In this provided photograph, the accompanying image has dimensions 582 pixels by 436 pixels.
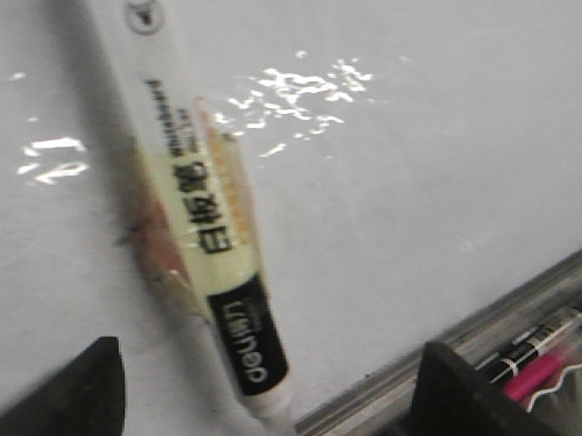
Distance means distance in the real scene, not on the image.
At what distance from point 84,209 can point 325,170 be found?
0.072m

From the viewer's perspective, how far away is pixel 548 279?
0.860 feet

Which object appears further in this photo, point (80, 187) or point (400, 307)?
point (400, 307)

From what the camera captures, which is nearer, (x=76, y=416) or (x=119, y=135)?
(x=76, y=416)

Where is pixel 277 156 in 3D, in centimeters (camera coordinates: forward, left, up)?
(15.7, 0.4, 1.7)

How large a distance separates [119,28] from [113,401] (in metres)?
0.069

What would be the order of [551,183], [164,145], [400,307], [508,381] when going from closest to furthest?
1. [164,145]
2. [400,307]
3. [551,183]
4. [508,381]

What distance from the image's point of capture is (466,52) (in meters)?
0.203

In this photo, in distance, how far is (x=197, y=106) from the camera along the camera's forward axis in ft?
0.390

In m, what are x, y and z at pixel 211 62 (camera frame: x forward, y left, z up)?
(0.140, 0.020, 0.038)

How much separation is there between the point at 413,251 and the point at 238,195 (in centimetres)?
9.1

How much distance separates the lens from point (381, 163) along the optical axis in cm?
18.4

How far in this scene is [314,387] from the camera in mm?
176

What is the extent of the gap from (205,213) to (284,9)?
0.065 m

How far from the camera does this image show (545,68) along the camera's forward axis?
0.235m

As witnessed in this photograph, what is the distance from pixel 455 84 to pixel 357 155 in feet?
0.172

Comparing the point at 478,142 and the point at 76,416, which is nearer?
the point at 76,416

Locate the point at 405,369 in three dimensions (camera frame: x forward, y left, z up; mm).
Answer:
(202, -40, -53)

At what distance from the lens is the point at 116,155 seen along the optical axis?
0.421 ft

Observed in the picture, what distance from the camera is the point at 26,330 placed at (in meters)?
0.120

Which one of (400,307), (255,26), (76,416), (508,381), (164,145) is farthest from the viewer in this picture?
(508,381)

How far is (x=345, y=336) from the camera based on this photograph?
0.183 metres

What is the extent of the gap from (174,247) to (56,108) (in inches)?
1.52
